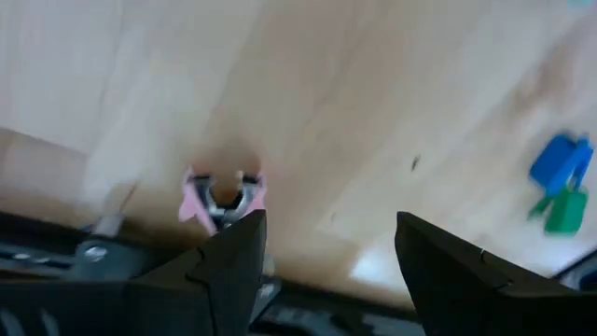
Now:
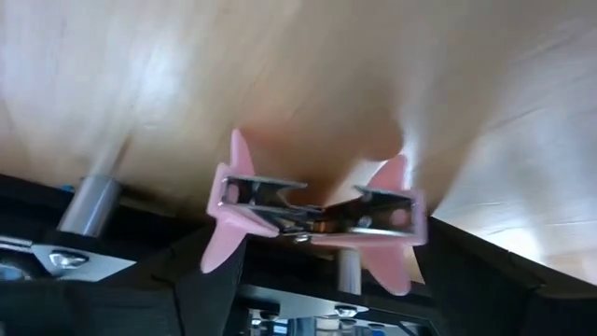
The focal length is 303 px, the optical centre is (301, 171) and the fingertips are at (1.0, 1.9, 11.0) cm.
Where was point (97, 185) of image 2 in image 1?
[112, 218]
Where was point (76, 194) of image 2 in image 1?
[97, 226]
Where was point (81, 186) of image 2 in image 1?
[100, 222]
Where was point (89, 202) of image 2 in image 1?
[108, 227]
